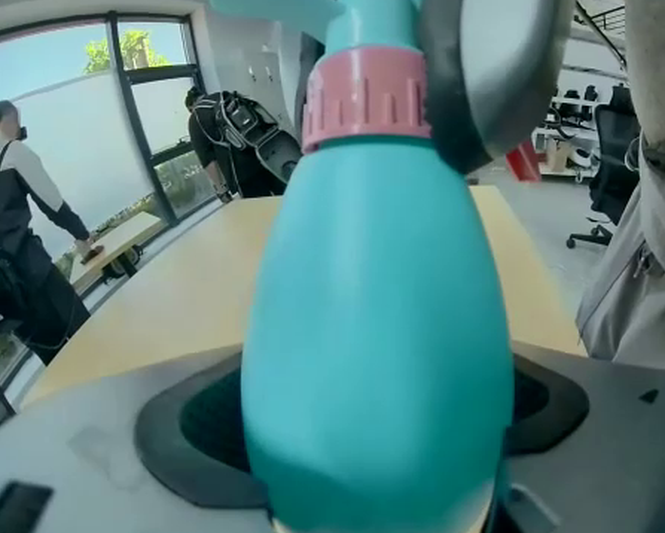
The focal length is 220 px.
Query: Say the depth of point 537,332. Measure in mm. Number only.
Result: 219
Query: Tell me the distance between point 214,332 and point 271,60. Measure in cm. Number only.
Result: 297.3
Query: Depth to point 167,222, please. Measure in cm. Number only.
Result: 214.2
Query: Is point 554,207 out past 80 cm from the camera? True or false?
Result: true
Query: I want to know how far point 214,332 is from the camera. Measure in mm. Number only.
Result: 380
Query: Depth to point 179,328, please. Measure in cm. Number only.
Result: 40.3
